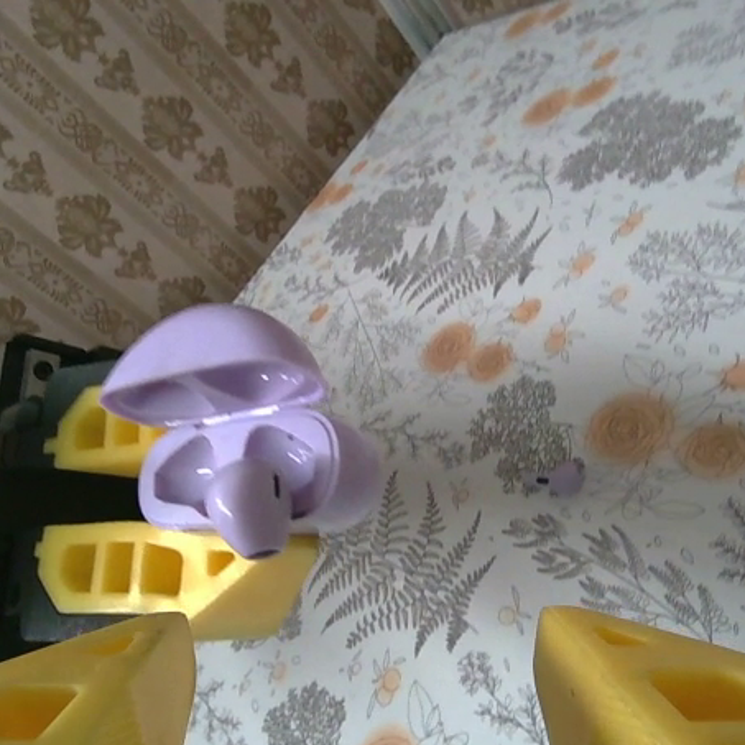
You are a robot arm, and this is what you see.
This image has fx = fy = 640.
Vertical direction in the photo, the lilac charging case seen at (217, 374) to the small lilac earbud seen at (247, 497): down.
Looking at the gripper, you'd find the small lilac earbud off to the left in this shot.
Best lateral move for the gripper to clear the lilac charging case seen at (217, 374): right.
